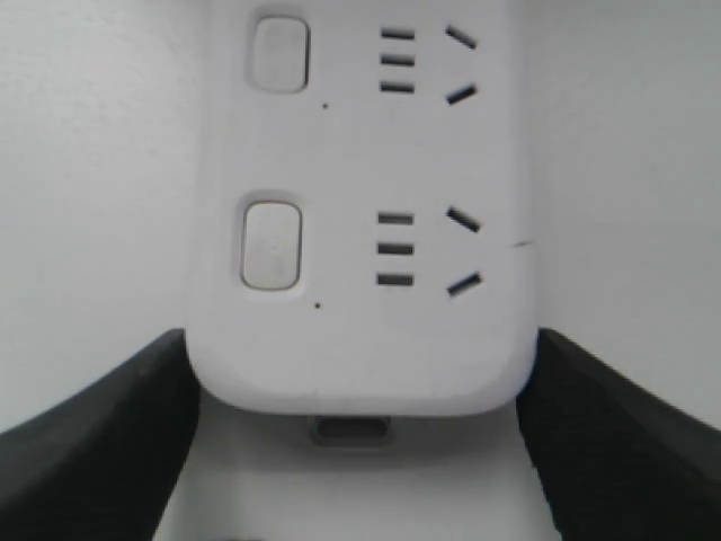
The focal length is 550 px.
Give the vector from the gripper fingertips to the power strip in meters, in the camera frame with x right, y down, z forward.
(-0.001, -0.024, -0.011)

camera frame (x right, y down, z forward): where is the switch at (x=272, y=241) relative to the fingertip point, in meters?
(-0.019, -0.033, -0.010)

